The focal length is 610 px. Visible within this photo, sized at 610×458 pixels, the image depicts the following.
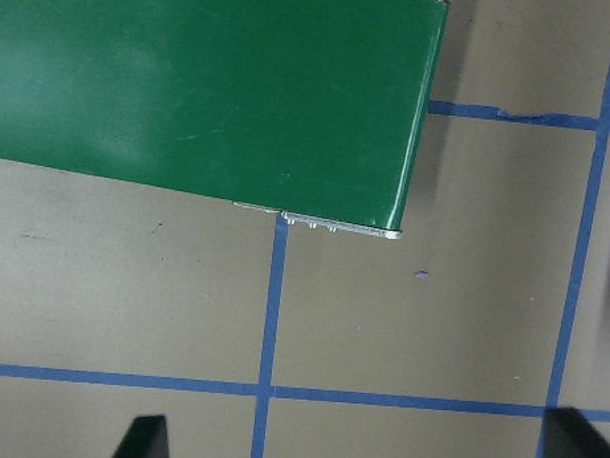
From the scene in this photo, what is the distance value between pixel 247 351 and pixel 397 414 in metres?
0.136

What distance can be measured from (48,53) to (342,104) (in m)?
0.185

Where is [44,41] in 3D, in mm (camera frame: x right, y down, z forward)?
(-160, -115, 372)

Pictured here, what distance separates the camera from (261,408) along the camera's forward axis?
1.673ft

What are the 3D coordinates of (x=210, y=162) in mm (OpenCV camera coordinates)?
(-61, -42, 390)

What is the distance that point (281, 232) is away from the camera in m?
0.476

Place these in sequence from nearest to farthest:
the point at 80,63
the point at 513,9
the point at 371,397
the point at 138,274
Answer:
the point at 80,63
the point at 513,9
the point at 138,274
the point at 371,397

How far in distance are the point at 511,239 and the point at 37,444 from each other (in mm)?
416

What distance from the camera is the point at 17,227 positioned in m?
0.468

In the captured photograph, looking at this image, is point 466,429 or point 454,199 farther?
point 466,429

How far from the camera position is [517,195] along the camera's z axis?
1.562ft

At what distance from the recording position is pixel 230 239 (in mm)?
476

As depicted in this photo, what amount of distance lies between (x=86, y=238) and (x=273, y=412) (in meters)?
0.205

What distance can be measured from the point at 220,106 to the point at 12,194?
0.191 meters

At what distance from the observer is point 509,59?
45.1 centimetres

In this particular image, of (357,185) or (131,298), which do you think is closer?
(357,185)

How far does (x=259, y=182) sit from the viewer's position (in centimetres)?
39.4

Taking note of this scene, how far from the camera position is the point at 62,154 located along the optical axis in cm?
38.6

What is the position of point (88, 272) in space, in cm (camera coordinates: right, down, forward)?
(-16.8, 3.4, 47.8)

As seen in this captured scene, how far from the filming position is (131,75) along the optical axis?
0.378 metres

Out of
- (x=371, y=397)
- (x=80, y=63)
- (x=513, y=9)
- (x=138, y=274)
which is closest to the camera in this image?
(x=80, y=63)

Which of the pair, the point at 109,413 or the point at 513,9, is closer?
the point at 513,9

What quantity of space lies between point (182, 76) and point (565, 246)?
1.059 feet
